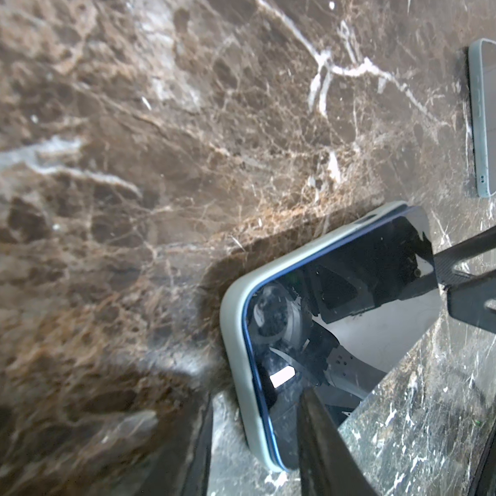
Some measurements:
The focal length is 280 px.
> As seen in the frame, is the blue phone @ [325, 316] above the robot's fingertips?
yes
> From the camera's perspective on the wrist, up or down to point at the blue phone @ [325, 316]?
up
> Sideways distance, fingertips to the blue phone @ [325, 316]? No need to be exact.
3 cm right
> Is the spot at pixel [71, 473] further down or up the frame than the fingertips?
down
